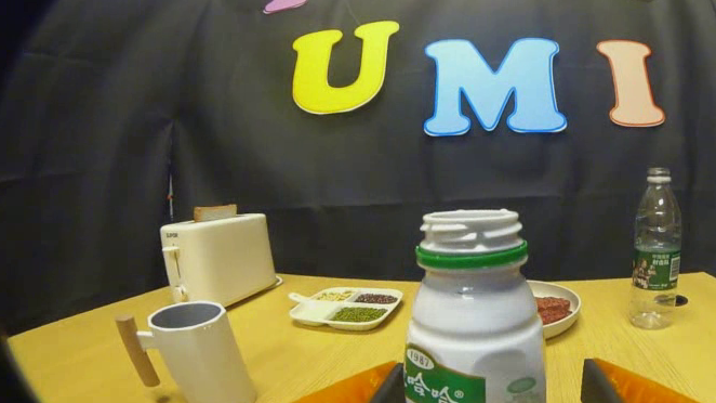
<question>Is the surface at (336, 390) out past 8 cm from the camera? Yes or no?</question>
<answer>yes</answer>
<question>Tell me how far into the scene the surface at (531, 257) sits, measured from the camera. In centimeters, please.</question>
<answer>76.1</answer>
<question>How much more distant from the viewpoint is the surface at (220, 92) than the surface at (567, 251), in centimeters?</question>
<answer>44.5</answer>
